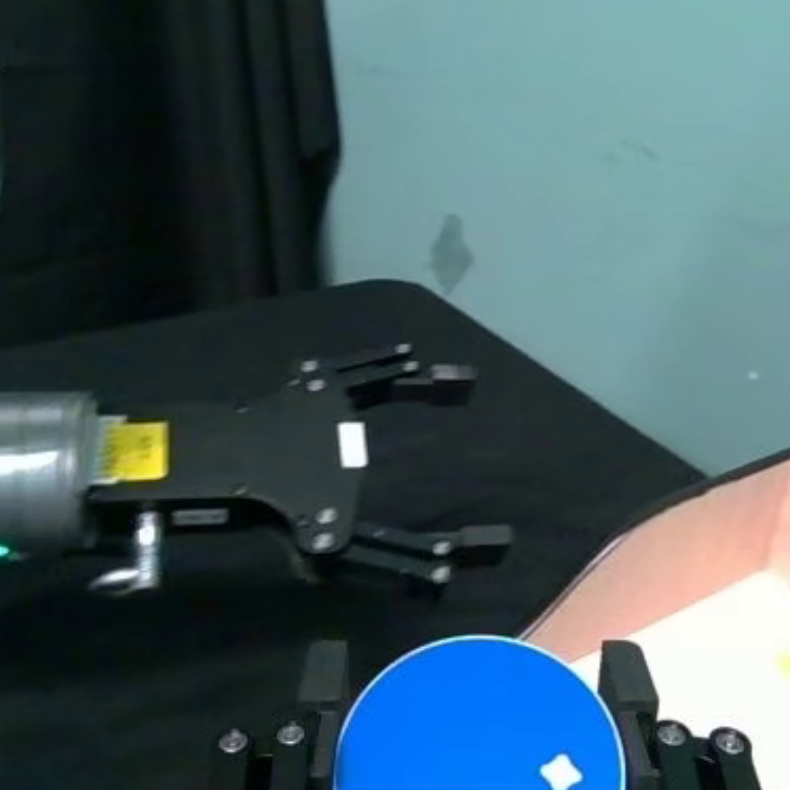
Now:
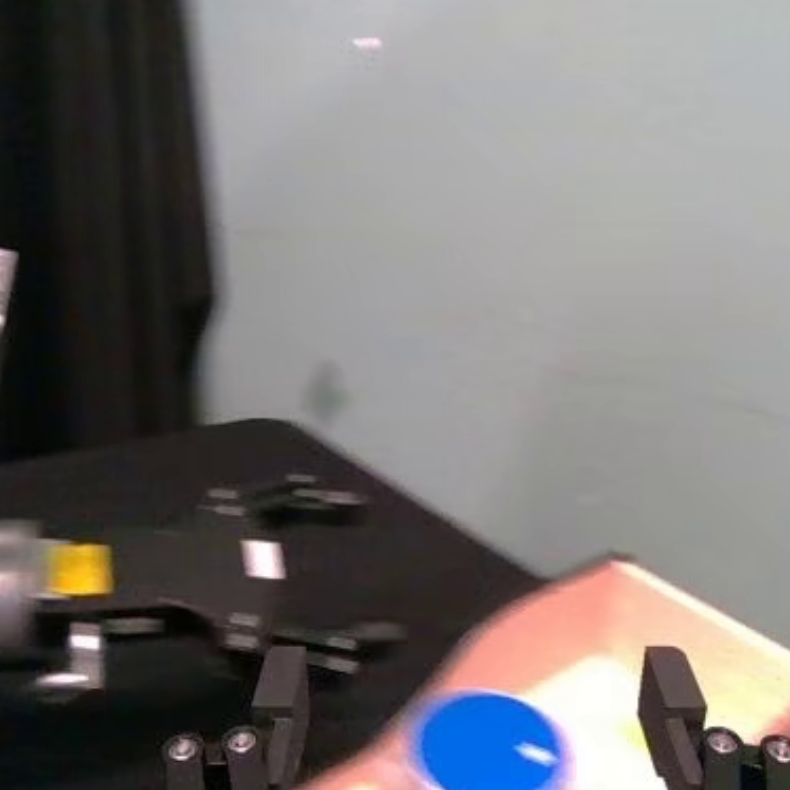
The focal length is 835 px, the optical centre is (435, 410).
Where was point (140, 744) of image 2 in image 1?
[235, 630]
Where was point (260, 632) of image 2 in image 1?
[341, 530]
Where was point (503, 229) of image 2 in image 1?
[659, 42]
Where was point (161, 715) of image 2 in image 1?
[261, 597]
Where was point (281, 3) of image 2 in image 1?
out of view
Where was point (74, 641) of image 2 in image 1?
[134, 532]
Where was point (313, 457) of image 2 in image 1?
[426, 323]
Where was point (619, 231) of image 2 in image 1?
out of view
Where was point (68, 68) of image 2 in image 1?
out of view
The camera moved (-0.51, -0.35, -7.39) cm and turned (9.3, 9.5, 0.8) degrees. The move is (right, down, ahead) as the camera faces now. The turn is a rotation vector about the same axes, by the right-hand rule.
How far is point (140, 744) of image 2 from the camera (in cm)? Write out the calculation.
Match in image 1: (235, 630)
Lens distortion: small
With the camera's turn undone = (235, 630) rotated by (-9.3, -9.5, -0.8) degrees = (68, 805)
Disparity in x = 68 - 140 = -72 px
Pixels from centre = 68 - 435 = -367 px
Depth = (focal length * move right - pixels from centre * move ahead) / disparity = (835 * (-0.51) - (-367) * (-7.39)) / (-72) = (-425.85 - 2712.13) / (-72) = -3137.98 / (-72) = 43.6 cm
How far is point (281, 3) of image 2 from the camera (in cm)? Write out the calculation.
Match in image 1: out of view, so can't triangulate
Depth by eye: about 77.9 cm
